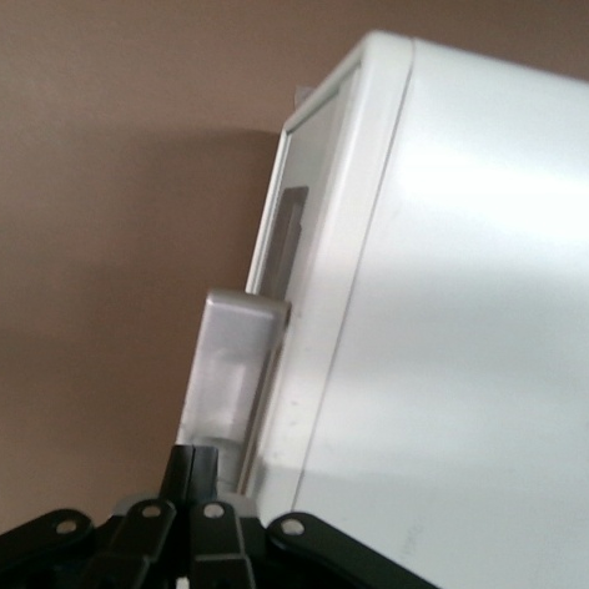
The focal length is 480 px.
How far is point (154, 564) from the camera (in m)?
0.09
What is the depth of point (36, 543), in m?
0.10
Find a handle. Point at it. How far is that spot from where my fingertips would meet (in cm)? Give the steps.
Where the fingertips would meet: at (201, 465), depth ≈ 15.5 cm
Handle: at (228, 363), depth ≈ 15.8 cm
Forward = object depth - fingertip depth = 15.8 - 15.5 = 0.3 cm
Right of the fingertips ≈ 0.9 cm
Down from the fingertips ≈ -3.2 cm
Total distance = √(forward² + right² + down²) = √(0.3² + 0.9² + (-3.2)²) = 3.3 cm
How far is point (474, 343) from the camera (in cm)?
14.3
